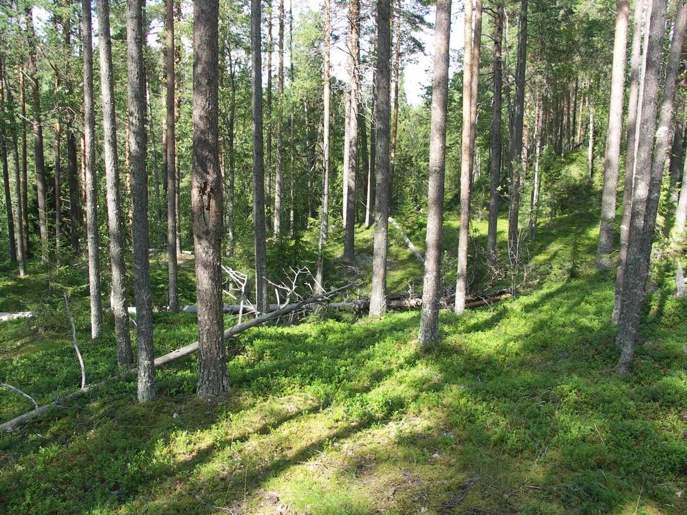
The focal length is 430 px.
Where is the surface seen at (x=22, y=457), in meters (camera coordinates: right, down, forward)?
(-4.69, 2.92, 6.23)

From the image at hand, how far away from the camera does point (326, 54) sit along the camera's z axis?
19.2 meters

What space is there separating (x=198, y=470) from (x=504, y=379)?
5.56m

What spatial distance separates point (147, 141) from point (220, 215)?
2261 cm

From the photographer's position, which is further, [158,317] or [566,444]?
[158,317]

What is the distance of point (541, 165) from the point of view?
22.2 metres

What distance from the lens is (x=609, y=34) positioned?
23.9m

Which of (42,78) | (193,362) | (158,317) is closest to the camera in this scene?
(193,362)

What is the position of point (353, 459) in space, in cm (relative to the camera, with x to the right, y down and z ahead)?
(15, 298, 631)

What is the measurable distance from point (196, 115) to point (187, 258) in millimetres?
18828

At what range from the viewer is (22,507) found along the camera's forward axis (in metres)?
5.37

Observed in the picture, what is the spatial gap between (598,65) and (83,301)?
1116 inches

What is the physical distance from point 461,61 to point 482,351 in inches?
947

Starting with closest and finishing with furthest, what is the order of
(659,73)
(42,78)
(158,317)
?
(659,73) → (158,317) → (42,78)

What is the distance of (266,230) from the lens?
24.9 m

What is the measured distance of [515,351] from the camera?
30.8 ft

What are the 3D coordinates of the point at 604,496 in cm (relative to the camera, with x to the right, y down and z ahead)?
(319, 292, 521)

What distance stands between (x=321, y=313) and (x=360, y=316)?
4.14 feet

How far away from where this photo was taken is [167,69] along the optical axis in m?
13.7

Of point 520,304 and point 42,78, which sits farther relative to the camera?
point 42,78

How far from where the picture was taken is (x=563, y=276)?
15.2 m

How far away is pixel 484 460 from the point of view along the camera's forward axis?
6098 millimetres

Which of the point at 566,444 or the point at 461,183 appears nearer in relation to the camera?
the point at 566,444
